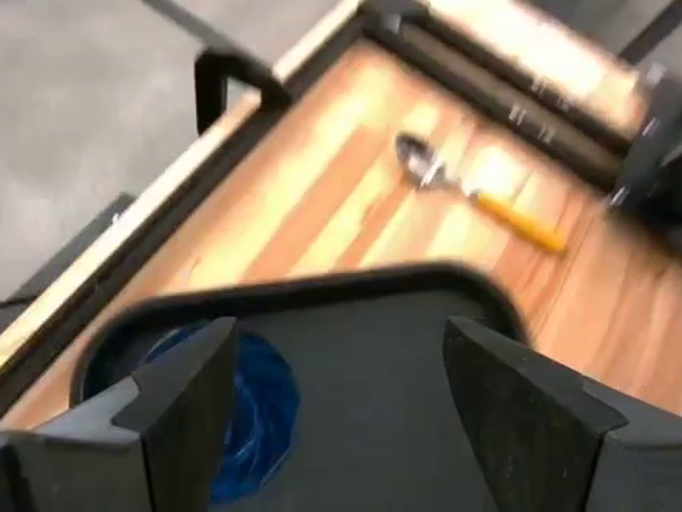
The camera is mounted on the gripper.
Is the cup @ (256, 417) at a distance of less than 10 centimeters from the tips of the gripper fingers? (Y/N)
N
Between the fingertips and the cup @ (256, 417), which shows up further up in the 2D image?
the fingertips
